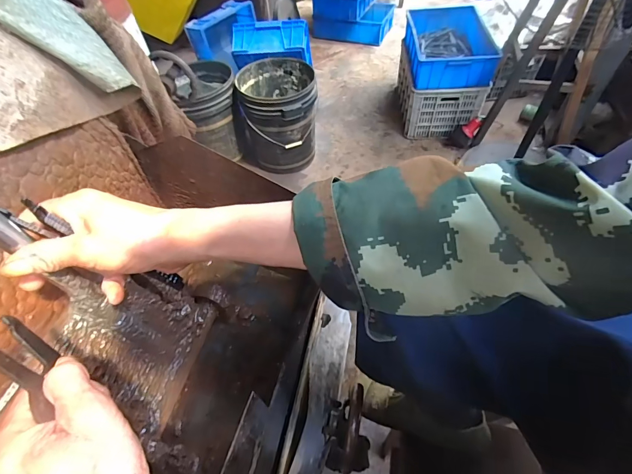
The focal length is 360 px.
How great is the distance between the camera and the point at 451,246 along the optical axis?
24.1 centimetres

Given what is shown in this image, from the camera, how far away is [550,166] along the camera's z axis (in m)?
0.218

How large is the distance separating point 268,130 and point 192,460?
1419mm

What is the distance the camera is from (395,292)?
0.256m

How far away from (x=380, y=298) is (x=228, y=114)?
1624 mm

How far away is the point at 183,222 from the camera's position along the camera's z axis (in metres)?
0.273

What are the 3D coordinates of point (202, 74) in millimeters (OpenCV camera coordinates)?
(-574, -821, 1781)

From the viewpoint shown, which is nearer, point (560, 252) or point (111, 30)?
point (560, 252)

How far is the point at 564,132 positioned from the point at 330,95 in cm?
129.8

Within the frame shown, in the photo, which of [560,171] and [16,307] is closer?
[560,171]

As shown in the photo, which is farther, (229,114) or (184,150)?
(229,114)

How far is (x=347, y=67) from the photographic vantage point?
2561mm

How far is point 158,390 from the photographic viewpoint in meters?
0.428

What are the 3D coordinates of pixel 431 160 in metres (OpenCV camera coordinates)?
(0.084, -0.056, 0.262)

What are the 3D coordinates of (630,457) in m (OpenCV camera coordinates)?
(0.232, 0.163, 0.268)

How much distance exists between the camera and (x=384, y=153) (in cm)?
190.9

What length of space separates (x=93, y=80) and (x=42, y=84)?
0.167 ft

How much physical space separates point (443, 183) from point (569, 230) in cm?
7.7

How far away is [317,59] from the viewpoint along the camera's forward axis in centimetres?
268.3

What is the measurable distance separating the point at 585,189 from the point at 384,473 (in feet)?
3.580

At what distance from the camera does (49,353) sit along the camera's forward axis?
0.238 m

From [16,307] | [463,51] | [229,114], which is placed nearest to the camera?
[16,307]

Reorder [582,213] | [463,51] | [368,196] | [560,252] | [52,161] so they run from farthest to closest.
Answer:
1. [463,51]
2. [52,161]
3. [368,196]
4. [560,252]
5. [582,213]
